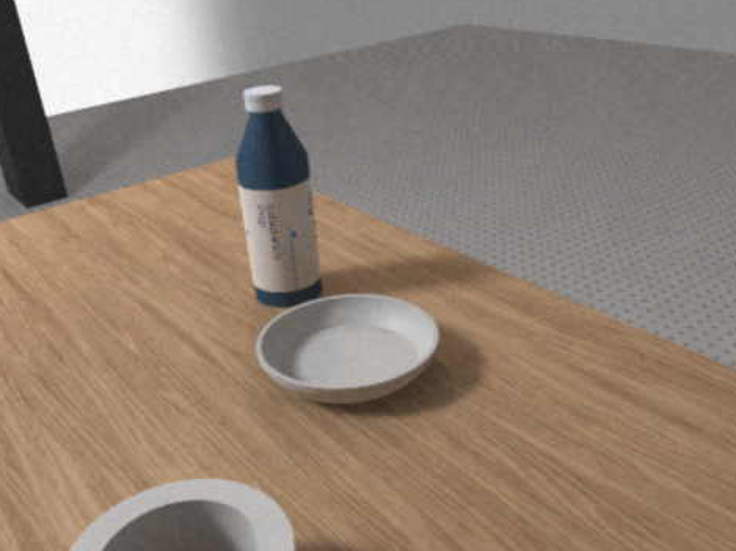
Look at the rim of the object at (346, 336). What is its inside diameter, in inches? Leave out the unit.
4.9

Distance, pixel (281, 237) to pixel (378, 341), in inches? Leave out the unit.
4.8

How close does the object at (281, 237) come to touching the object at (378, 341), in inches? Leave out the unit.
1.8

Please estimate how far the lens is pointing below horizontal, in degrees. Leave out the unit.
26

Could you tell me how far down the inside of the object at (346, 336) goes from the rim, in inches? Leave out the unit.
0.8

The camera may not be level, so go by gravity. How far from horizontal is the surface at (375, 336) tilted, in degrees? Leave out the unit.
0

